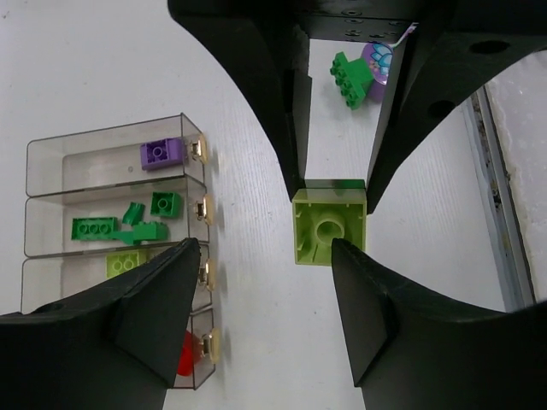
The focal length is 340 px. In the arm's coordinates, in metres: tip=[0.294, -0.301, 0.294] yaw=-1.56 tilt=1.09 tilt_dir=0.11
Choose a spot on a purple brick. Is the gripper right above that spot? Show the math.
Purple brick: pixel (162, 154)
Spot straight below the gripper: (313, 263)
Gap right in the picture ≈ -0.196 m
Gap up in the picture ≈ 0.146 m
Picture right, in the arm's axes = (cos(yaw), sin(yaw)) = (cos(-1.56), sin(-1.56)) = (0.011, -1.000)
Picture up, in the arm's axes = (-sin(yaw), cos(yaw)) = (1.000, 0.011)
Move = gap right × picture right + gap up × picture up = -0.196 × (0.011, -1.000) + 0.146 × (1.000, 0.011) = (0.144, 0.198) m
New position = tip + move = (0.294, -0.301) + (0.144, 0.198) = (0.438, -0.103) m
Distance to move = √(0.144² + 0.198²) = 0.245 m
Lined up (within 0.02 m)? 0.245 ≥ 0.02, so no
